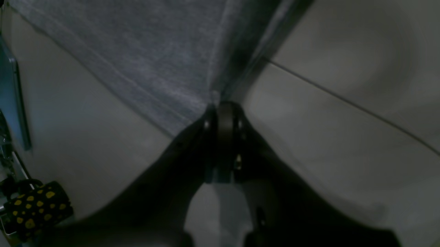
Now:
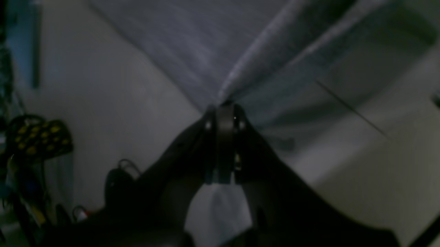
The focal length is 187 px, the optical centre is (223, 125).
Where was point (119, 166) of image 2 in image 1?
hidden
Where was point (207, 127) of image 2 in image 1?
on the gripper
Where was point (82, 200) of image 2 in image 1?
out of view
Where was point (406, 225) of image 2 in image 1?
out of view
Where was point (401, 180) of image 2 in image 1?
out of view
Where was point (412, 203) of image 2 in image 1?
out of view
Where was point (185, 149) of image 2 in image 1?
on the gripper
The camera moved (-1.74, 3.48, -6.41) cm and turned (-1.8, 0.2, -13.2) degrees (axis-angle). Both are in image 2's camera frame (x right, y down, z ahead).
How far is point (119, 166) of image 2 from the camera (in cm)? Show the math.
Match in image 1: hidden, so can't triangulate
Depth ~ 34.0 cm
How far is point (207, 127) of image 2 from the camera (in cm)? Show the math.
Match in image 1: it moves with the camera, so can't triangulate
Depth ~ 8.9 cm
